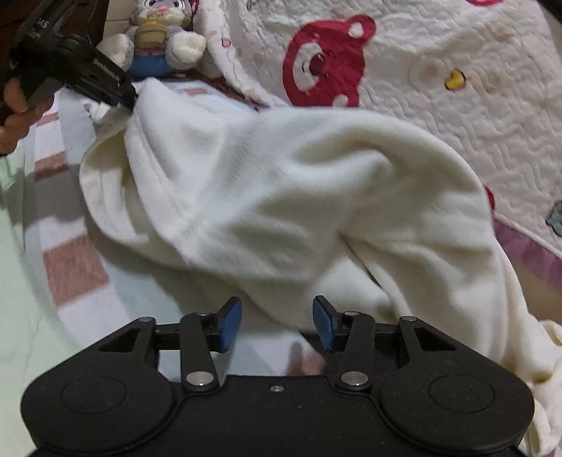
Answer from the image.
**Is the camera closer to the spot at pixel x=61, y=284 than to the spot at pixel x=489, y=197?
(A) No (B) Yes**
(B) Yes

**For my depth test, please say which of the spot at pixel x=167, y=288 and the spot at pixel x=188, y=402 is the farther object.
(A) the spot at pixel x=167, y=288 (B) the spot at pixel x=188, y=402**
(A) the spot at pixel x=167, y=288

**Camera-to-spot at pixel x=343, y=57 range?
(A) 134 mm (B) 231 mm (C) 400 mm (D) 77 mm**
(C) 400 mm

